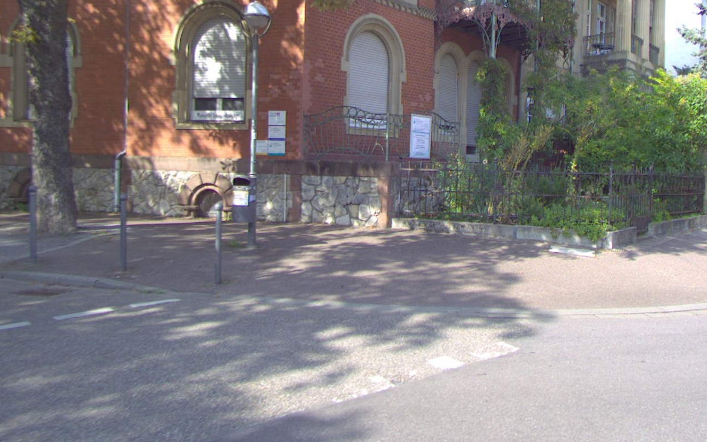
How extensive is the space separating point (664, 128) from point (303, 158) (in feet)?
27.8

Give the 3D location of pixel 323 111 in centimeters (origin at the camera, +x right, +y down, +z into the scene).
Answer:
(-63, -228, 1193)

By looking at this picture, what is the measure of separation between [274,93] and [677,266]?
329 inches

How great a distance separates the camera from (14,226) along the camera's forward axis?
1049cm

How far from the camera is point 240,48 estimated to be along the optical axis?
1237 centimetres

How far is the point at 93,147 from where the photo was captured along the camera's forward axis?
13.6 m

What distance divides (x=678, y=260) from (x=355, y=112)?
6463 millimetres

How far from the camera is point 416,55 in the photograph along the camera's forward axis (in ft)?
46.2

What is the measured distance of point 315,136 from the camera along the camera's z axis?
39.4 feet

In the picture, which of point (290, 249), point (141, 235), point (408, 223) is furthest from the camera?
point (408, 223)

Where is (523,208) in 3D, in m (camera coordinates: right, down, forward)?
(3.35, -0.23, 10.71)

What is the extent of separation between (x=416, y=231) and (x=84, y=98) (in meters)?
8.58

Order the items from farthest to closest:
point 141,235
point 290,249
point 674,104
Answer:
point 674,104
point 141,235
point 290,249

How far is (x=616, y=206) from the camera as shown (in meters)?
9.68

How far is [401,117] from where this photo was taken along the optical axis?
448 inches

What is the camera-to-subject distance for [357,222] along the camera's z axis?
1149cm

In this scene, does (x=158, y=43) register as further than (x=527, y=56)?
No

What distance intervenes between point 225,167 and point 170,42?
120 inches

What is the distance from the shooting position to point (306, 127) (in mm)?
11937

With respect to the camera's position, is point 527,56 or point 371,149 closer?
point 371,149

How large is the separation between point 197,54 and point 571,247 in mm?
9040

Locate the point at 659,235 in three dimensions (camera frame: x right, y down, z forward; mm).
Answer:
(6292, 294, 10987)

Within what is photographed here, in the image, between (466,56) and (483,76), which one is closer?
(483,76)
